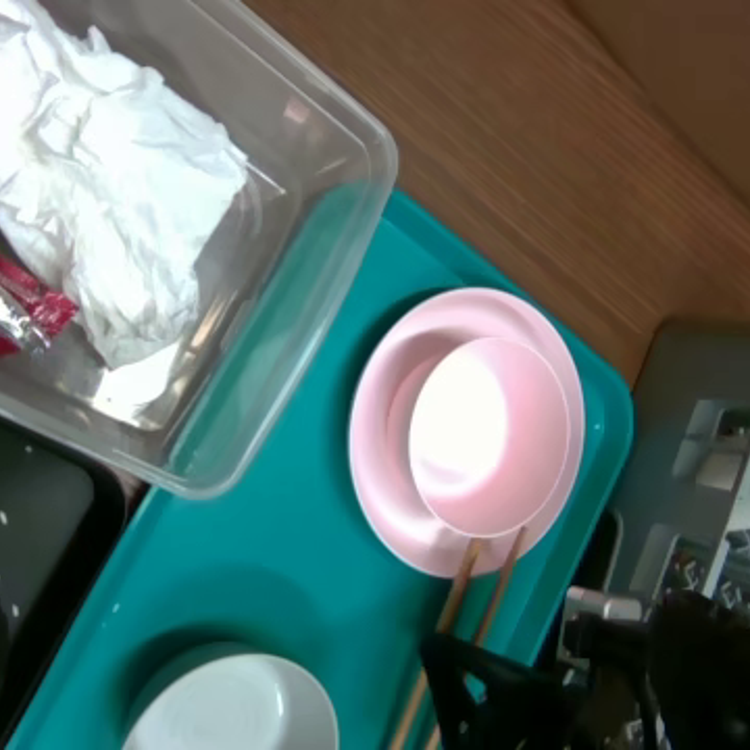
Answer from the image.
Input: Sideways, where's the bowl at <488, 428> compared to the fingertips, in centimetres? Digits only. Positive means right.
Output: +11
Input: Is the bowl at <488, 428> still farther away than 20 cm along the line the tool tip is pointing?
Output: Yes
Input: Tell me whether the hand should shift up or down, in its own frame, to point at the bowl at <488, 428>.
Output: down
